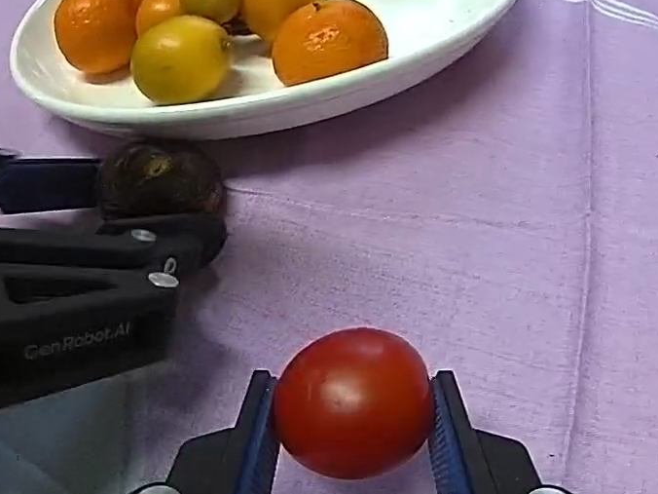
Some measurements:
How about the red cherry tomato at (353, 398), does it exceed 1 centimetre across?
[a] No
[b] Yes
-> [b]
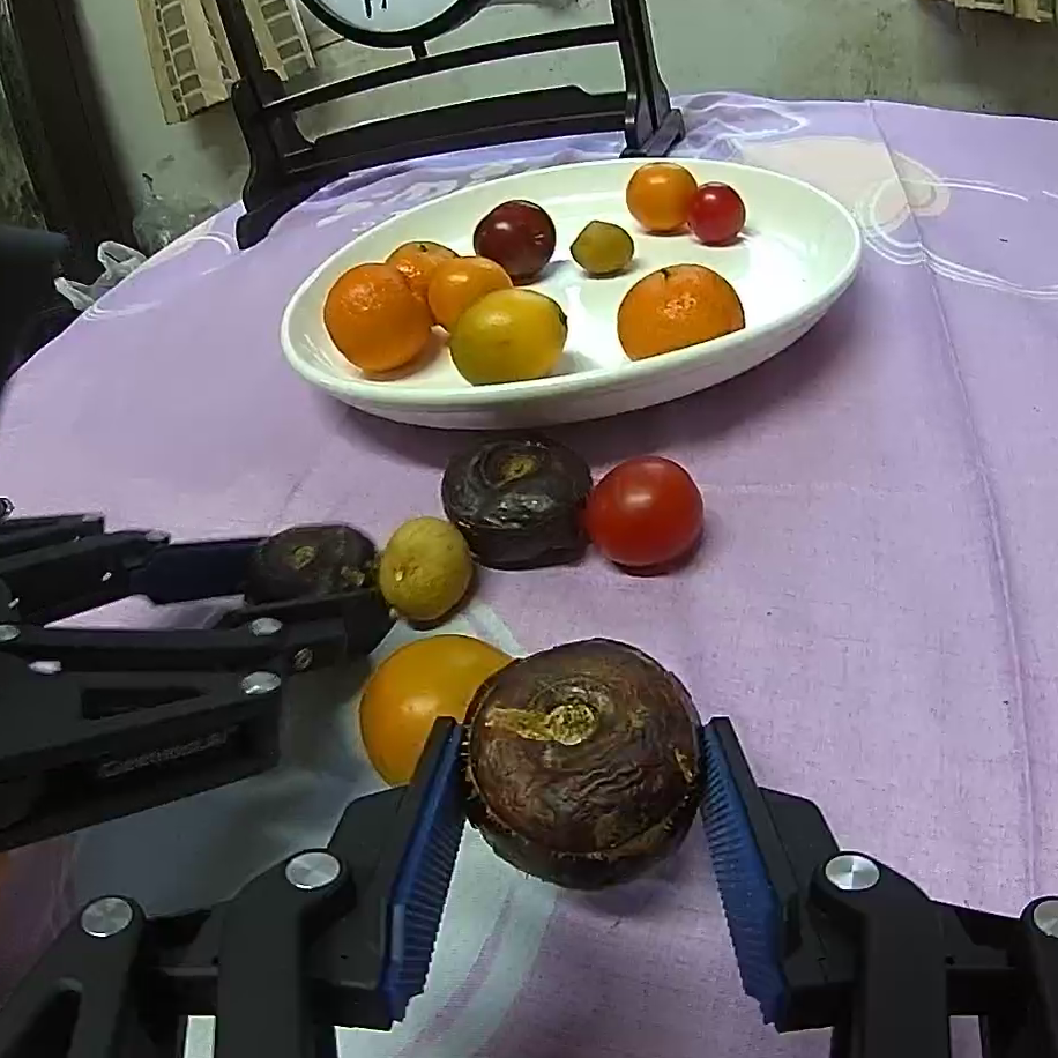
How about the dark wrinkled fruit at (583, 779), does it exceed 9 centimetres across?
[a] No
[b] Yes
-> [a]
